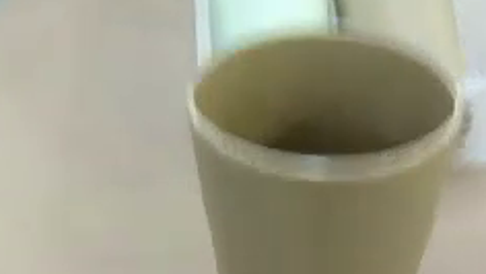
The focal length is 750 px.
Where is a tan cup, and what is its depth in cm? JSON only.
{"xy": [324, 134], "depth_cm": 27.9}
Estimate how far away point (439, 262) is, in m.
0.39
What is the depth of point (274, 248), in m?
0.22
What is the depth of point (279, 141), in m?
0.28
